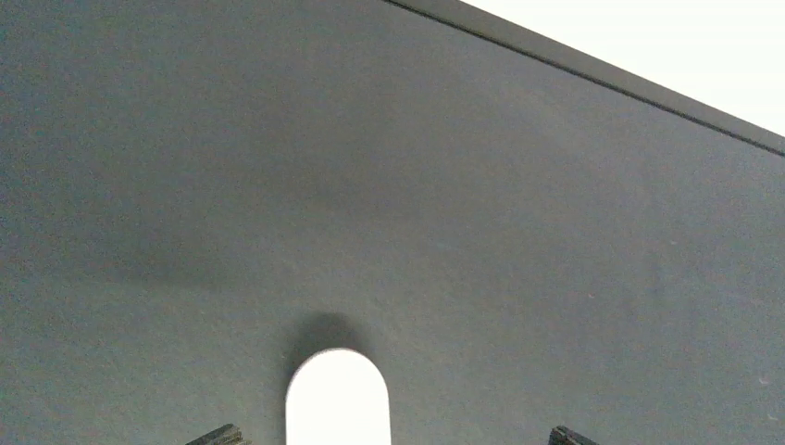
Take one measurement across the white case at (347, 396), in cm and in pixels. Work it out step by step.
True size ~ 3.9 cm
Edges: (285, 396), (388, 396)
Size in the image = 388 - 285 = 103 px
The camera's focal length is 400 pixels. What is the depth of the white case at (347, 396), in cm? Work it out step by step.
Distance from the camera = focal length * true size / size in the image = 400 * 3.9 / 103 = 15.1 cm
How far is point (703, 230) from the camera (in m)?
0.279
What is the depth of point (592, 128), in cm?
25.6
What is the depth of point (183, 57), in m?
0.170
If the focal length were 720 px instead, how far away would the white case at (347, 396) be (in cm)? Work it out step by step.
Distance from the camera = focal length * true size / size in the image = 720 * 3.9 / 103 = 27.3 cm
